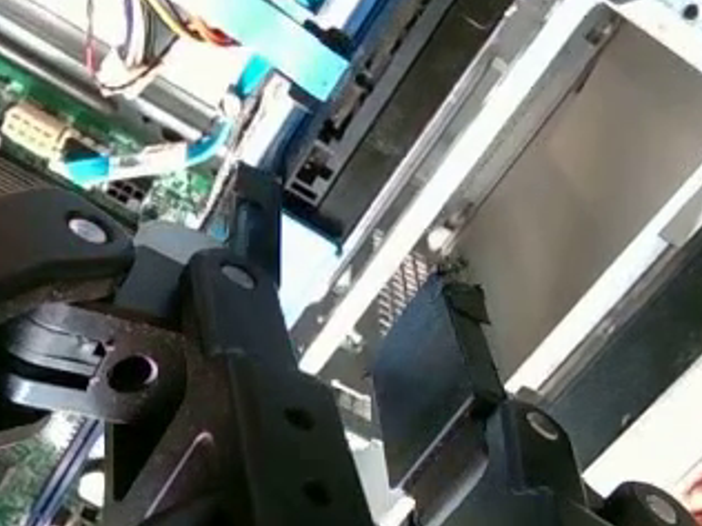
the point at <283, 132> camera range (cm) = 19.7
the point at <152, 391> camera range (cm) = 10.8
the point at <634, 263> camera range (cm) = 19.0
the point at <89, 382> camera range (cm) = 10.4
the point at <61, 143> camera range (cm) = 32.7
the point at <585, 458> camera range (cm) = 20.4
